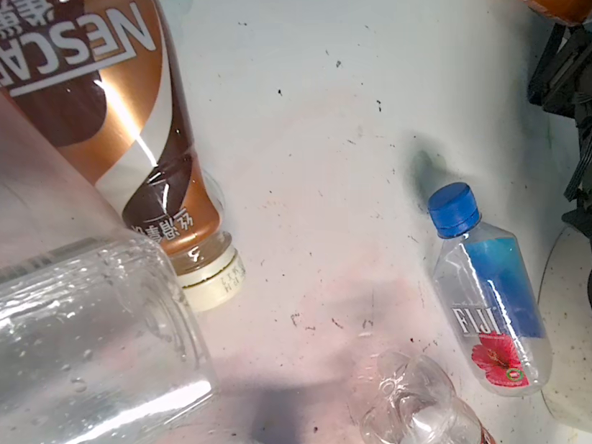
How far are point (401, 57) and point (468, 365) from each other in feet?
0.718

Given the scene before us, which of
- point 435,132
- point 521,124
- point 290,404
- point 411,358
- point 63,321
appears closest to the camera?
point 63,321

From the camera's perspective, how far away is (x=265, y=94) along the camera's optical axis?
0.273 m

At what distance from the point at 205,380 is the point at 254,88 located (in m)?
0.150

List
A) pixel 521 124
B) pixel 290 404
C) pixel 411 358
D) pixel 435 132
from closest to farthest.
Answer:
1. pixel 290 404
2. pixel 411 358
3. pixel 435 132
4. pixel 521 124

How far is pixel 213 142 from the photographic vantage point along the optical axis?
0.836 feet

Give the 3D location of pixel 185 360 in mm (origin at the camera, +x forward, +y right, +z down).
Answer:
(164, -35, 43)

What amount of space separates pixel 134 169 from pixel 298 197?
10.4 centimetres

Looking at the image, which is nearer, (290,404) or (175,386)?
(175,386)

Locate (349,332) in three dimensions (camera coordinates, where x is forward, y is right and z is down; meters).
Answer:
(0.293, 0.033, 0.064)

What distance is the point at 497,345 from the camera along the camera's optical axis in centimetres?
32.2

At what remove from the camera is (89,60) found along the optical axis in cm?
17.5

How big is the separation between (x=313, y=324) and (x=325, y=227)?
5.3 cm

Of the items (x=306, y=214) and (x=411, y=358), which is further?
(x=411, y=358)

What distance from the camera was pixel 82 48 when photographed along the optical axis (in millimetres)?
173

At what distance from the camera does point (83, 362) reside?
0.147m

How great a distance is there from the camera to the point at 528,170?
42.5 cm

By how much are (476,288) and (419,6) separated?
0.591 feet

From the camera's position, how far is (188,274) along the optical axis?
21.2cm

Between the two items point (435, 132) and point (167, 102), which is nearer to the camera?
point (167, 102)

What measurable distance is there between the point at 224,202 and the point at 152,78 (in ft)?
0.257

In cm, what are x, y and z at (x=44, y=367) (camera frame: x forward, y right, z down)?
(14.3, -6.6, 3.8)

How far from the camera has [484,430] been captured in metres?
0.279
